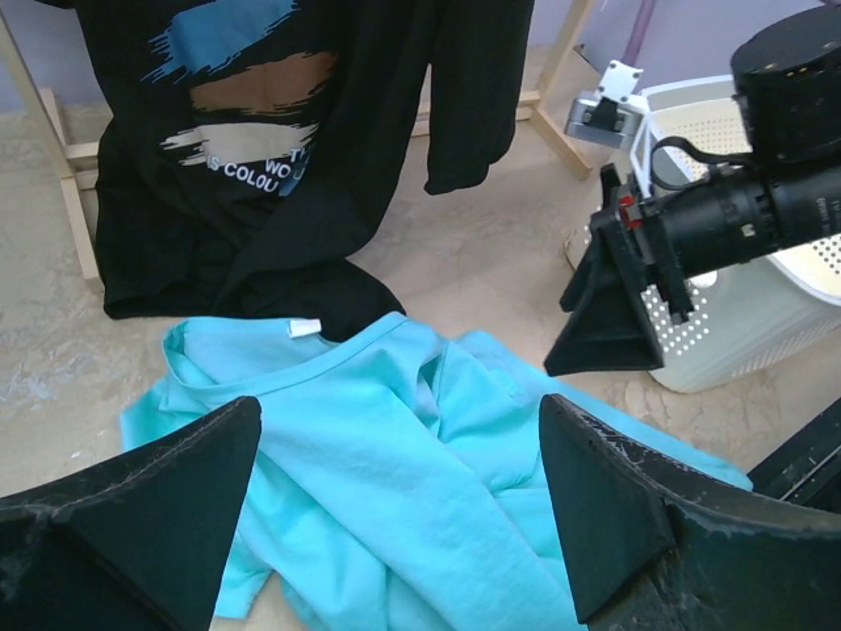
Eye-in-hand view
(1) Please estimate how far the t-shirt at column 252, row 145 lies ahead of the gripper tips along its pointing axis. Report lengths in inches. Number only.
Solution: 13.7
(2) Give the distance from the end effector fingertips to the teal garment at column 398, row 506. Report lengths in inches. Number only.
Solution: 9.3
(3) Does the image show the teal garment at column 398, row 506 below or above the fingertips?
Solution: below
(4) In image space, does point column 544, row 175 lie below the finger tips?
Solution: no
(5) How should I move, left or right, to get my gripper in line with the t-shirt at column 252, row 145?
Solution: left
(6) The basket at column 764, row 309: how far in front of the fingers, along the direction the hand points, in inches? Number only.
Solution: 7.7
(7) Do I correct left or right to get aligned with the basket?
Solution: right
